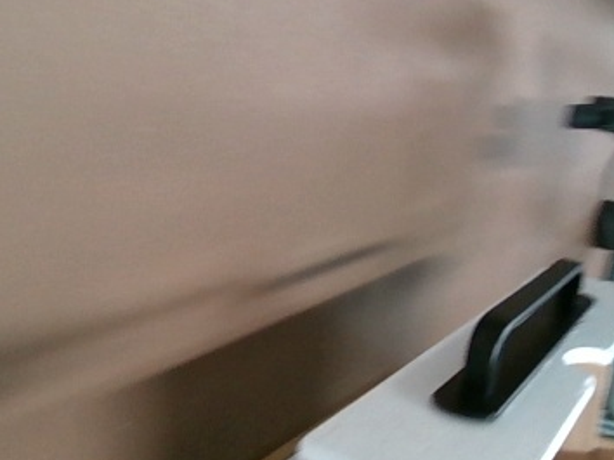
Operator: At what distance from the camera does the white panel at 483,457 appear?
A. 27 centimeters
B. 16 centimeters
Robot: A
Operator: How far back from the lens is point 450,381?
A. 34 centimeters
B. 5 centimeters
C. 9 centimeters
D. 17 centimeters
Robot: A
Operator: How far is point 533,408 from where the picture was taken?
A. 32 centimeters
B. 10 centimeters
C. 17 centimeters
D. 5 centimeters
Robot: A
